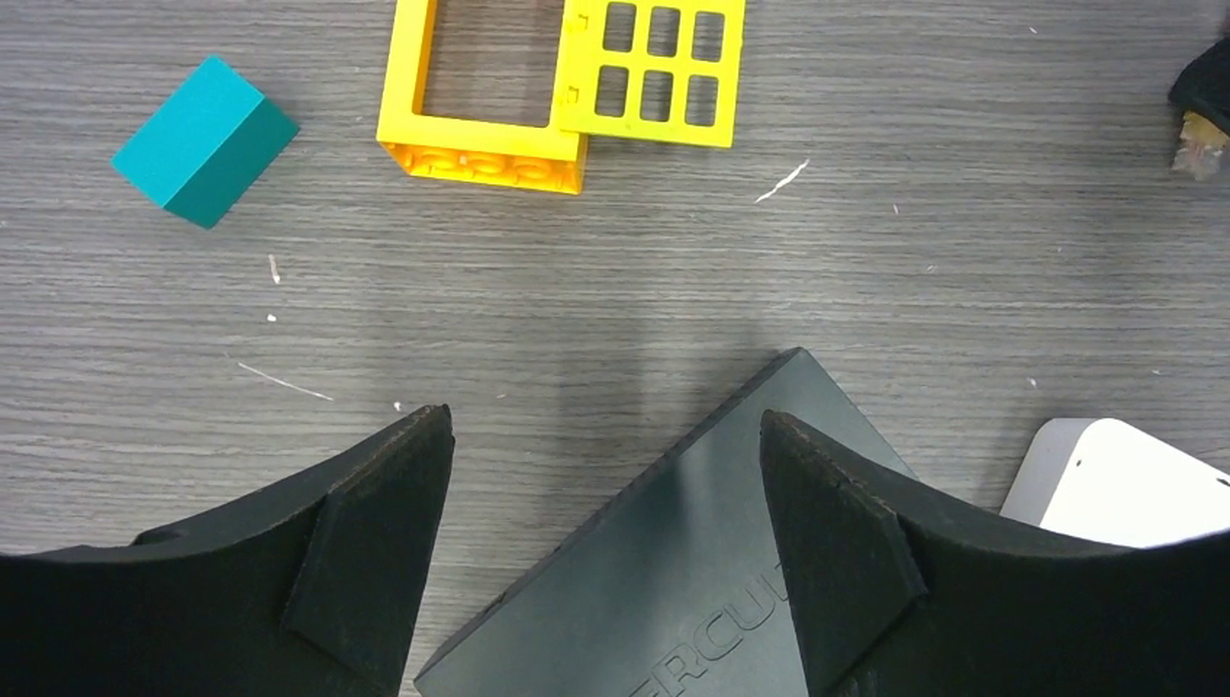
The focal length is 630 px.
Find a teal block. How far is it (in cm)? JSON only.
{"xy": [215, 134], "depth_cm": 20.3}
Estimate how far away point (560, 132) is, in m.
0.196
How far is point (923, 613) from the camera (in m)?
0.073
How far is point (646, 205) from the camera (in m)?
0.226
